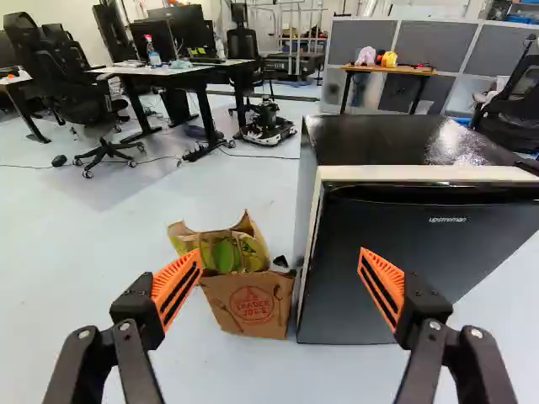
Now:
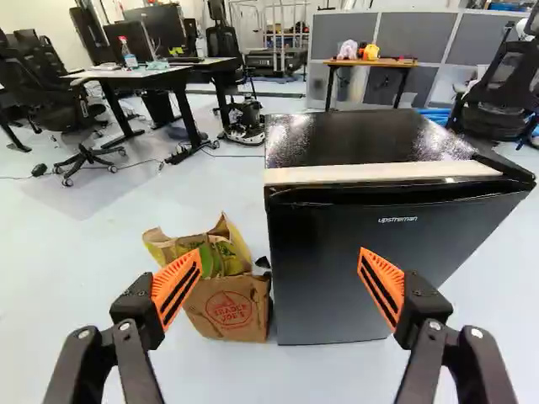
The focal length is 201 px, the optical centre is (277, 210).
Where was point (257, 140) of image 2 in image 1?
[273, 141]
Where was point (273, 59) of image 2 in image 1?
[288, 62]
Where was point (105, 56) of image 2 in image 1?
[126, 54]
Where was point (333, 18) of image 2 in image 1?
[352, 25]
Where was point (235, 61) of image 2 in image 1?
[254, 63]
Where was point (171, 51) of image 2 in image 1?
[192, 51]
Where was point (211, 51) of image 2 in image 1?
[231, 53]
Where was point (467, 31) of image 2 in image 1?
[487, 42]
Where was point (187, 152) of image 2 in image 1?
[204, 150]
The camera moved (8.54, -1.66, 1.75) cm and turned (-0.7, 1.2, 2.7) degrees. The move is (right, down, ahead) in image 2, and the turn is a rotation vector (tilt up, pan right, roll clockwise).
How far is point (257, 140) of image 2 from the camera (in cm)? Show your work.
In image 1: (273, 141)
Lens distortion: small
Without the rotation = (273, 141) rotated by (0.7, -1.2, -2.7) degrees = (265, 139)
Disparity in x = 265 - 257 = 8 px, too small to triangulate
Depth: about 219.1 cm
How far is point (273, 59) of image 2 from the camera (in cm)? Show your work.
In image 1: (288, 62)
Lens distortion: small
Without the rotation = (288, 62) rotated by (0.7, -1.2, -2.7) degrees = (277, 58)
Disparity in x = 277 - 273 = 4 px, too small to triangulate
Depth: about 465.7 cm
